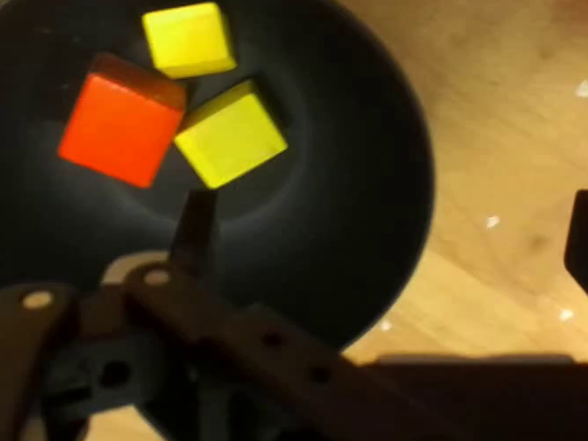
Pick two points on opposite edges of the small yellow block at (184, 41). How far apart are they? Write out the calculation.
Real size: about 2.9 cm
Opposite edges: (149, 48), (227, 34)
Size in pixels = sqrt((227 - 149)^2 + (48 - 34)^2) = 79 px
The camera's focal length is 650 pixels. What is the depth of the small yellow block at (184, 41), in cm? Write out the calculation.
Distance from the camera = focal length * real size / size in pixels = 650 * 2.9 / 79 = 23.9 cm
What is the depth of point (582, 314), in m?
0.33
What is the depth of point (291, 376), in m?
0.08
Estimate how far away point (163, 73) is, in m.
0.25
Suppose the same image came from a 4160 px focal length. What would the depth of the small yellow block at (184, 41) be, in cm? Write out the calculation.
Distance from the camera = focal length * real size / size in pixels = 4160 * 2.9 / 79 = 152.7 cm
